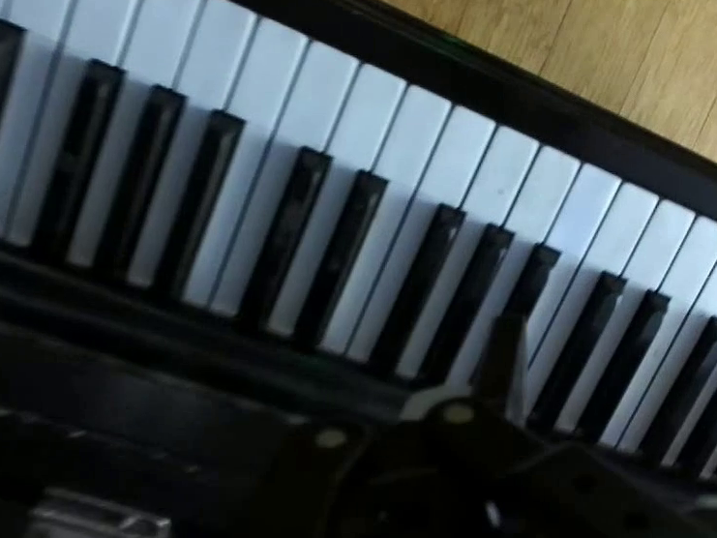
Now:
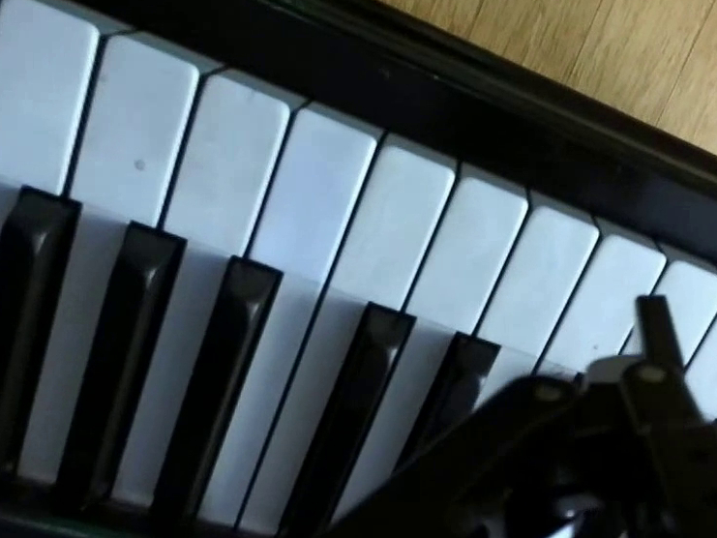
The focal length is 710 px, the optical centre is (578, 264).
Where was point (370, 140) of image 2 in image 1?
[616, 182]
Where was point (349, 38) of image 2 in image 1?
[600, 126]
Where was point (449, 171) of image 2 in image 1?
[655, 198]
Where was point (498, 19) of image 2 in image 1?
hidden
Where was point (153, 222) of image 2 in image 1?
[500, 223]
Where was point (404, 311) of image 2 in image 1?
[622, 275]
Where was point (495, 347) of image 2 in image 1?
[669, 298]
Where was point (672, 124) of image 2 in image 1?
hidden
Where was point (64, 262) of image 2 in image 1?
[452, 244]
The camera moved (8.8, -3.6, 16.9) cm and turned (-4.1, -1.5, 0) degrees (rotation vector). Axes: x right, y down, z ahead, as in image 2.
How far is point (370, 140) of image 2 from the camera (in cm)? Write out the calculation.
In image 1: (616, 182)
Lens distortion: small
Without the rotation = (616, 182) rotated by (4.1, 1.5, 0) degrees = (635, 130)
Disparity in x = 635 - 370 = 265 px
Pixels from centre = 635 - 578 = 57 px
Depth = (focal length * move right - pixels from centre * move ahead) / disparity = (710 * 8.8 - 57 * 16.9) / 265 = (6248 - 963.3) / 265 = 5284.7 / 265 = 19.9 cm
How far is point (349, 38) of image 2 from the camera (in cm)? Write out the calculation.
In image 1: (600, 126)
Lens distortion: small
Without the rotation = (600, 126) rotated by (4.1, 1.5, 0) degrees = (619, 72)
Disparity in x = 619 - 349 = 270 px
Pixels from centre = 619 - 578 = 41 px
Depth = (focal length * move right - pixels from centre * move ahead) / disparity = (710 * 8.8 - 41 * 16.9) / 270 = (6248 - 692.9) / 270 = 5555.1 / 270 = 20.6 cm
